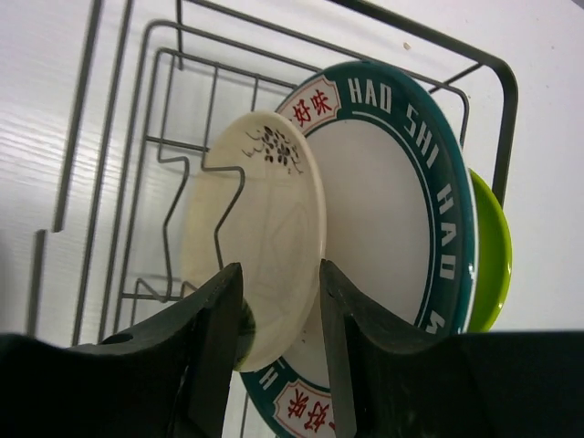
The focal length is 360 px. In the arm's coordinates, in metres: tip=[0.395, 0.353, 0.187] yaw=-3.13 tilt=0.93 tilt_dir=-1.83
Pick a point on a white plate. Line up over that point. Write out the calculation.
White plate: pixel (272, 232)
Going straight down, the gripper lands at: (256, 259)
Offset right in the image ≈ 0.007 m
Offset up in the image ≈ 0.014 m
Image right, in the arm's axes = (cos(yaw), sin(yaw)) = (cos(-3.13), sin(-3.13)) = (-1.000, -0.012)
Image up, in the arm's axes = (-sin(yaw), cos(yaw)) = (0.012, -1.000)
Move = offset right × image right + offset up × image up = 0.007 × (-1.000, -0.012) + 0.014 × (0.012, -1.000) = (-0.007, -0.014) m
New position = tip + move = (0.395, 0.353) + (-0.007, -0.014) = (0.388, 0.339) m
Distance to move = √((-0.007)² + (-0.014)²) = 0.016 m
Lined up to begin with (within 0.02 m)? 0.016 < 0.02, so yes
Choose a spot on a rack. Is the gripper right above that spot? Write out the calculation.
Rack: pixel (120, 291)
Going straight down, the gripper lands at: (256, 259)
Offset right in the image ≈ -0.077 m
Offset up in the image ≈ -0.028 m
Image right, in the arm's axes = (cos(yaw), sin(yaw)) = (cos(-3.13), sin(-3.13)) = (-1.000, -0.012)
Image up, in the arm's axes = (-sin(yaw), cos(yaw)) = (0.012, -1.000)
Move = offset right × image right + offset up × image up = -0.077 × (-1.000, -0.012) + (-0.028) × (0.012, -1.000) = (0.077, 0.029) m
New position = tip + move = (0.395, 0.353) + (0.077, 0.029) = (0.472, 0.382) m
Distance to move = √(0.077² + 0.029²) = 0.082 m
Lined up (within 0.02 m)? 0.082 ≥ 0.02, so no
